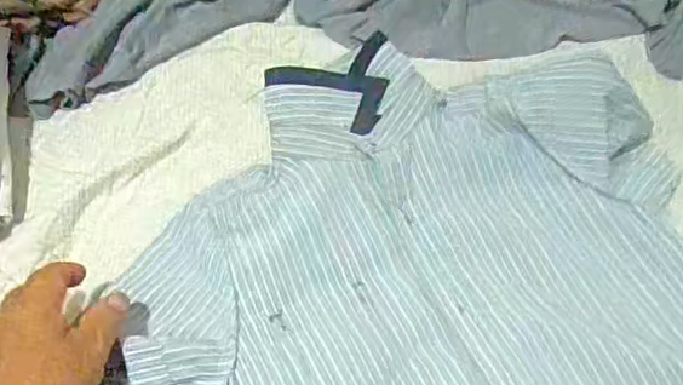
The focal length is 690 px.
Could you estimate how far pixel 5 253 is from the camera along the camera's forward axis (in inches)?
20.68

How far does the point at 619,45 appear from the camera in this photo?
0.623 meters

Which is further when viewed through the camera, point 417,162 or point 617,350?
point 417,162

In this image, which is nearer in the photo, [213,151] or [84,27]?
[213,151]

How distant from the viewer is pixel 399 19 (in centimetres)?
65.4

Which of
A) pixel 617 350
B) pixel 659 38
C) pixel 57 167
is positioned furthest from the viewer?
pixel 659 38

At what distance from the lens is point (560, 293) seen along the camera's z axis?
0.477m

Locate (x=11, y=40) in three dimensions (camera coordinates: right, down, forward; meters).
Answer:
(-0.306, -0.141, 0.649)

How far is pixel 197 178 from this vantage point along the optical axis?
0.561 m

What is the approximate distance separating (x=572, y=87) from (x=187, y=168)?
309 mm

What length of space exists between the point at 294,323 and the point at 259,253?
0.059 metres

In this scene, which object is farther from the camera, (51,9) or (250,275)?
(51,9)

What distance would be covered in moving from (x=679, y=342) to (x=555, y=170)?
0.495 feet

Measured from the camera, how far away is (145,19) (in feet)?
2.109

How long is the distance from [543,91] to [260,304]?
26.7 cm

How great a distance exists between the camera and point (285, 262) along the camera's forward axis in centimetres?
48.7

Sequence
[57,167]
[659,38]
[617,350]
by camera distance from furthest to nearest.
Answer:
[659,38] > [57,167] > [617,350]

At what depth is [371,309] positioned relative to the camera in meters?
0.470

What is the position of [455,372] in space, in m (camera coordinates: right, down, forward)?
(0.073, 0.114, 0.440)

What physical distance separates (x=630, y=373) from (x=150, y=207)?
1.196 feet

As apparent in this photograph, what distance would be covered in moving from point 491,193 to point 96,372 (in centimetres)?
30.2

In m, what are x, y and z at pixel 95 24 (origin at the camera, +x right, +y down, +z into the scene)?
(-0.228, -0.155, 0.646)

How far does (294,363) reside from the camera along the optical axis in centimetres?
43.9
